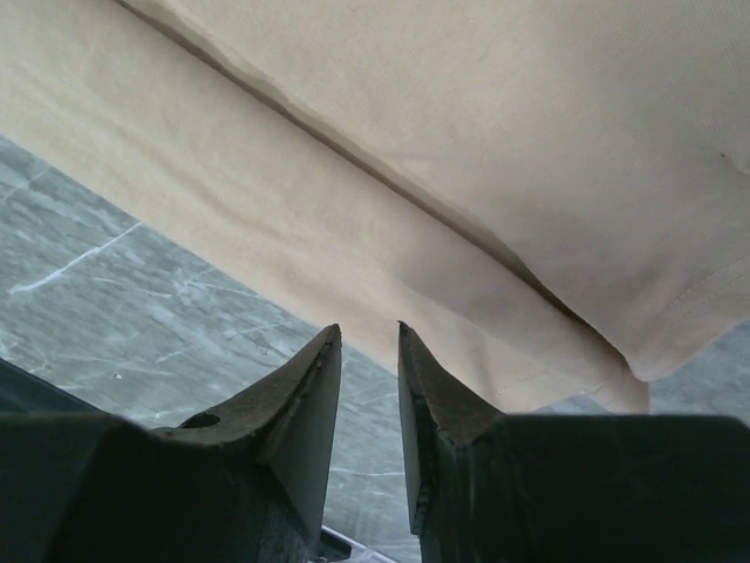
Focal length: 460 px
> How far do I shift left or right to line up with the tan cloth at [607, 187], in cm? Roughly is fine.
8cm to the right
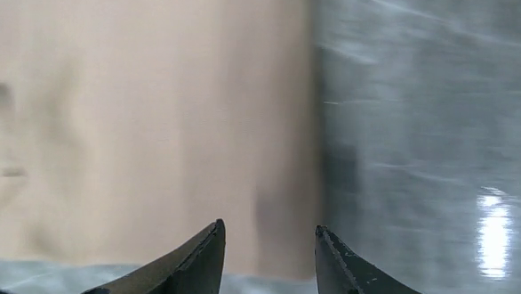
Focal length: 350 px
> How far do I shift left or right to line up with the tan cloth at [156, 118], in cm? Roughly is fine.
8cm to the left
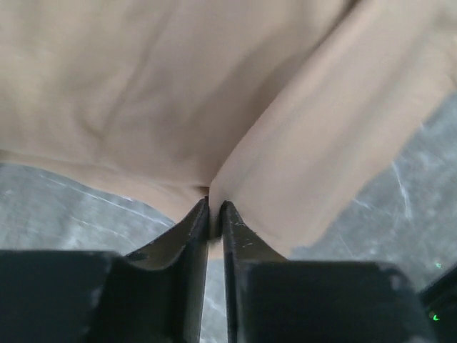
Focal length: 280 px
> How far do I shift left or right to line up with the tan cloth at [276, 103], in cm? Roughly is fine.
3cm to the right
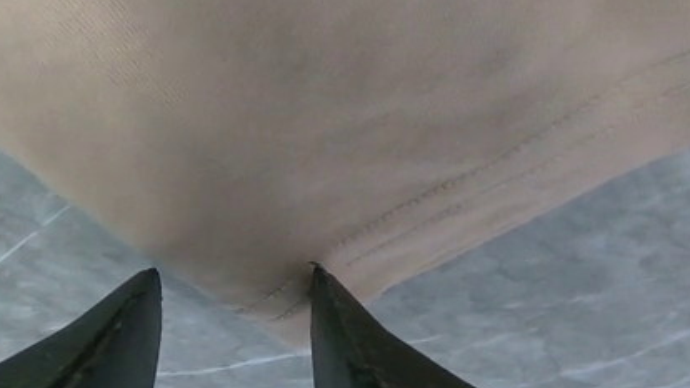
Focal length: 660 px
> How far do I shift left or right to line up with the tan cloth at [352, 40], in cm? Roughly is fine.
2cm to the right
